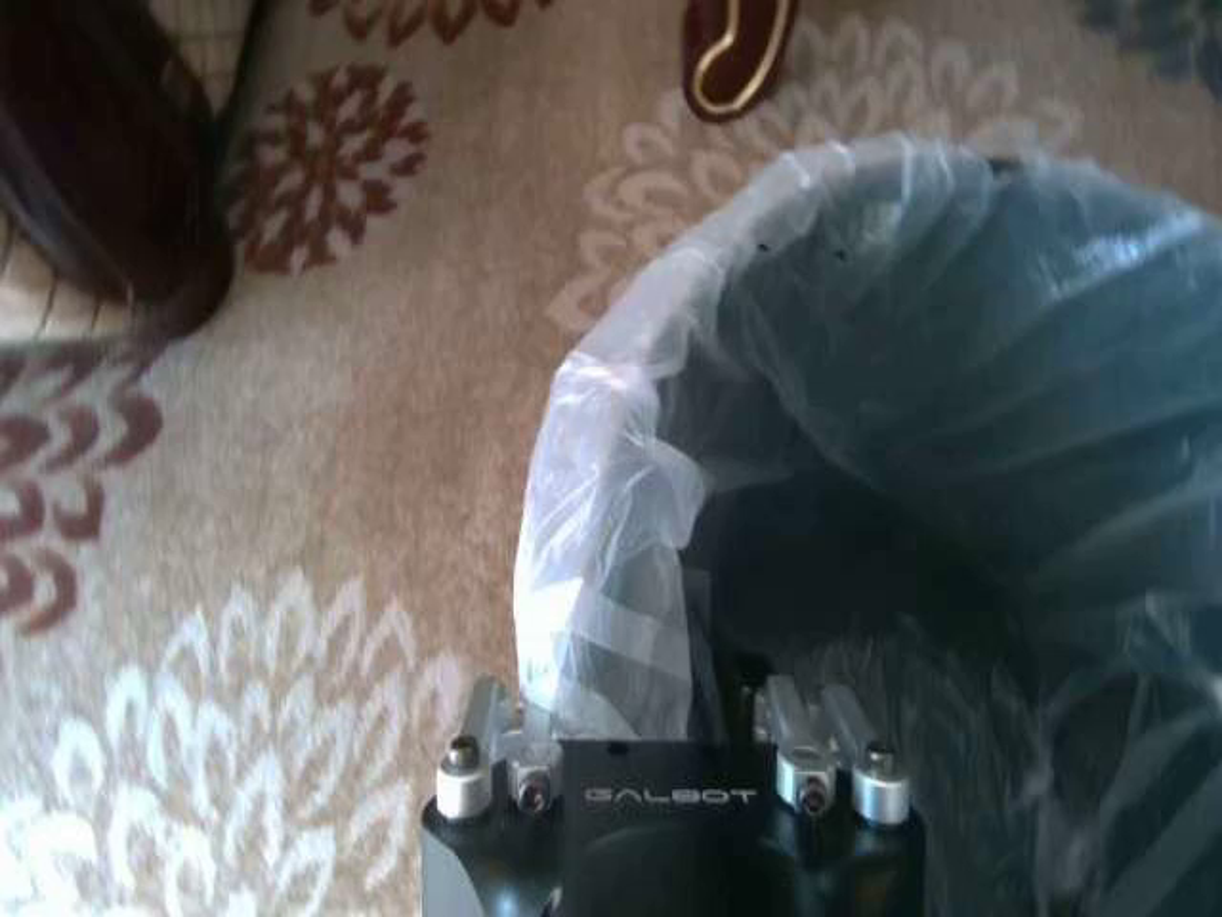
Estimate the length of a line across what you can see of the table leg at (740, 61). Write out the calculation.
True size ≈ 8.8 cm
Endpoints: (682, 61), (781, 61)
Size in pixels = 781 - 682 = 99 px
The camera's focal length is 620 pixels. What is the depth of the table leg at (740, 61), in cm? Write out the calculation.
Distance = focal length × true size / size in pixels = 620 × 8.8 / 99 = 55.1 cm
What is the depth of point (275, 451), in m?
0.517
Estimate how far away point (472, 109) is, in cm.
61.9
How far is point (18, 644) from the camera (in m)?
0.492
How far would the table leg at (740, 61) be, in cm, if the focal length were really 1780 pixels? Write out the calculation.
Distance = focal length × true size / size in pixels = 1780 × 8.8 / 99 = 158.2 cm
